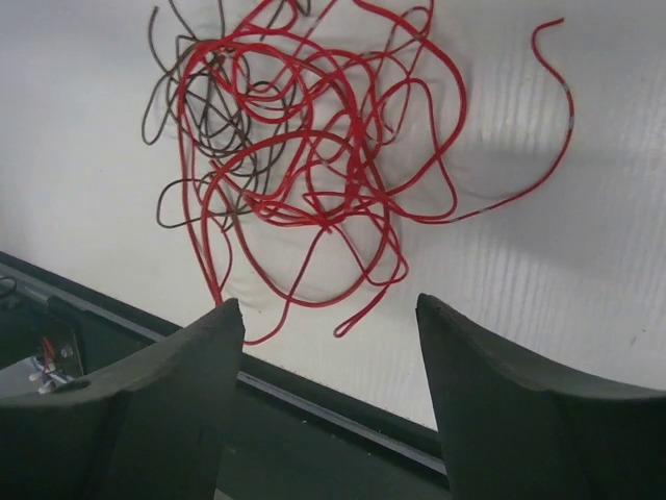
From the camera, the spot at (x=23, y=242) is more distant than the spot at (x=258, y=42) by 24 centimetres.
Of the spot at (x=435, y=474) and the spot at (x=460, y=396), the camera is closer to the spot at (x=460, y=396).
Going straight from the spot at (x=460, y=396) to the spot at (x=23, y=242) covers 52 centimetres.
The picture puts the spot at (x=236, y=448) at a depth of 35 centimetres.
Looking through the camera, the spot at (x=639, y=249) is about 16 centimetres away.
